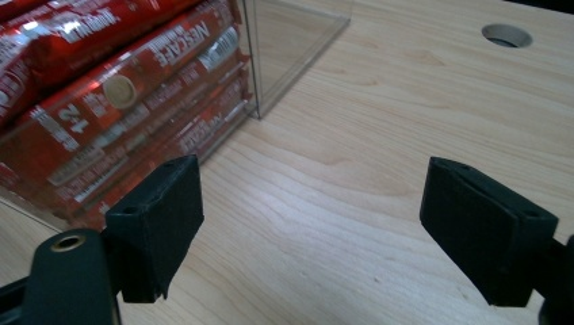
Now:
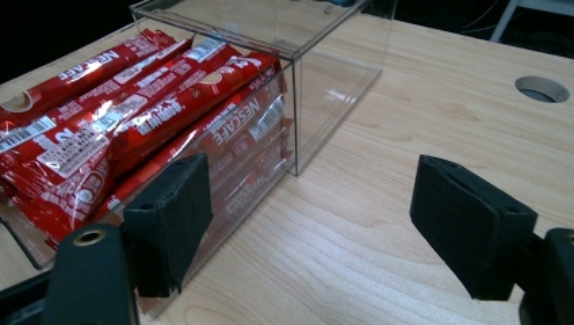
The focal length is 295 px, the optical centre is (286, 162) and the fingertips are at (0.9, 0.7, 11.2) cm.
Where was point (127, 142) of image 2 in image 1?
[51, 49]
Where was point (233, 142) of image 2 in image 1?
[181, 69]
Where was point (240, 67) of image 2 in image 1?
out of view
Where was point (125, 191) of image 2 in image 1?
[52, 102]
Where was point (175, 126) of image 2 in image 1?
[110, 40]
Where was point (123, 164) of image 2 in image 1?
[49, 75]
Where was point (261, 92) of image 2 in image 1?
[210, 16]
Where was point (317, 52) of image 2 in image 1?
out of view
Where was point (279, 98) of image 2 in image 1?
[232, 28]
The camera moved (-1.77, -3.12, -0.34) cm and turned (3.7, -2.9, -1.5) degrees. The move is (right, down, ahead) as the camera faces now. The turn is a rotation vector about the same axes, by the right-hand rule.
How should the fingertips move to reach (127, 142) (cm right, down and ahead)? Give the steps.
Same point in image 1: (51, 49)
Lens distortion: small
With the camera's turn undone = (51, 49) rotated by (-3.7, 2.9, 1.5) degrees = (82, 69)
Disparity in y = 69 - 142 = -73 px
Pixels from centre = 69 - 162 = -93 px
Depth = (focal length * move down - pixels from centre * move ahead) / disparity = (295 * (-3.12) - (-93) * (-0.34)) / (-73) = (-920.4 - 31.62) / (-73) = -952.02 / (-73) = 13.0 cm
Right of the camera = (x - centre x) * depth / focal length = (127 - 286) * 13.0 / 295 = -7.0 cm
Down from the camera = (y - centre y) * depth / focal length = (142 - 162) * 13.0 / 295 = -0.9 cm
Offset = (right, down, depth) - fingertips = (-7.0, -0.9, 13.0) - (0.9, 0.7, 11.2) = (-7.9, -1.6, 1.8) cm
Between the fingers? no
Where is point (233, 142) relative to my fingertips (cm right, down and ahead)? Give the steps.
Same point in image 1: (181, 69)
Lens distortion: small
With the camera's turn undone = (181, 69) rotated by (-3.7, 2.9, 1.5) degrees = (201, 88)
Disparity in y = 88 - 142 = -54 px
Pixels from centre = 88 - 162 = -74 px
Depth = (focal length * move down - pixels from centre * move ahead) / disparity = (295 * (-3.12) - (-74) * (-0.34)) / (-54) = (-920.4 - 25.16) / (-54) = -945.56 / (-54) = 17.5 cm
Right of the camera = (x - centre x) * depth / focal length = (233 - 286) * 17.5 / 295 = -3.1 cm
Down from the camera = (y - centre y) * depth / focal length = (142 - 162) * 17.5 / 295 = -1.2 cm
Offset = (right, down, depth) - fingertips = (-3.1, -1.2, 17.5) - (0.9, 0.7, 11.2) = (-4.0, -1.9, 6.3) cm
Between the fingers? no
